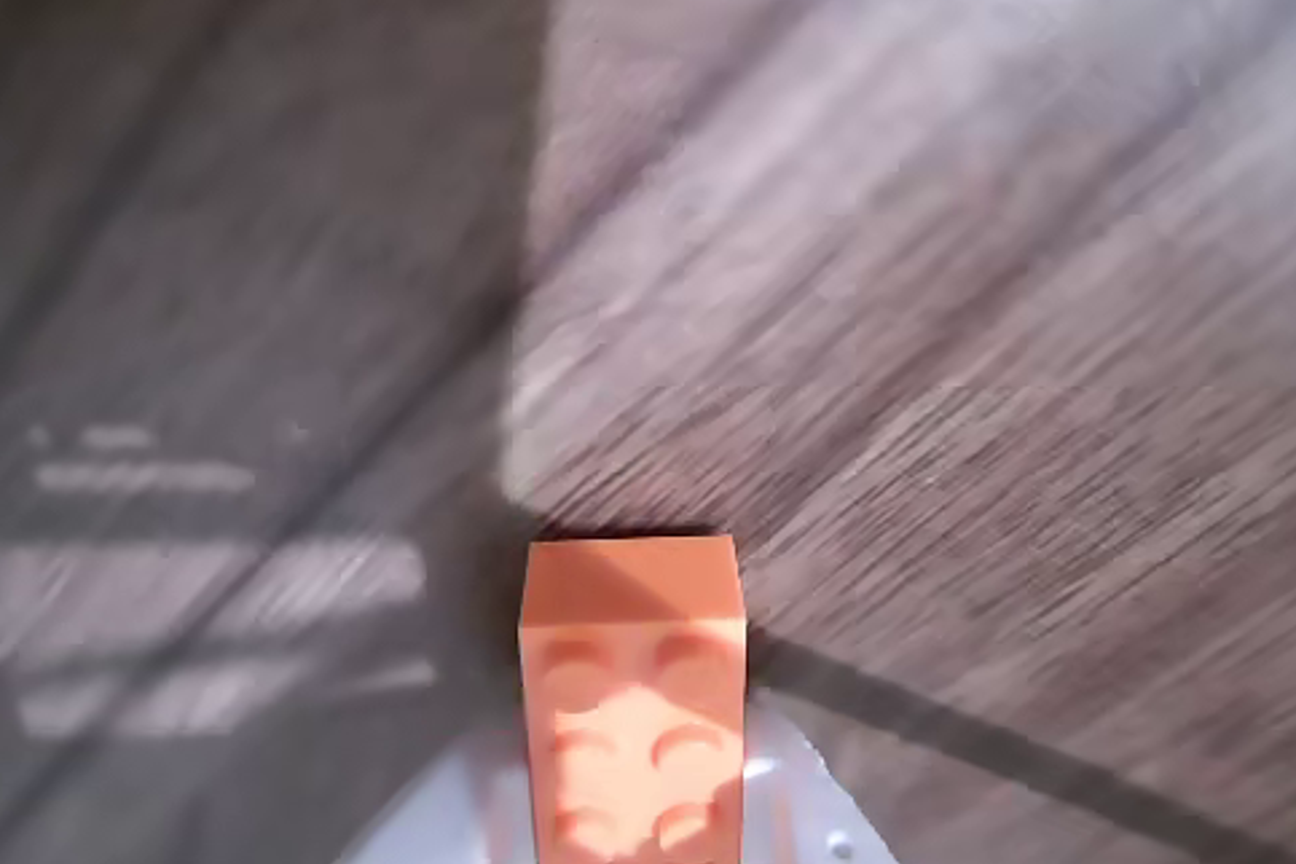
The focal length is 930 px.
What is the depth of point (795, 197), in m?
0.083
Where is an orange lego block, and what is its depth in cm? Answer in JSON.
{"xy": [634, 623], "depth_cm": 8.2}
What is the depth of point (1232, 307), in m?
0.085
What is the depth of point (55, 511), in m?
0.100
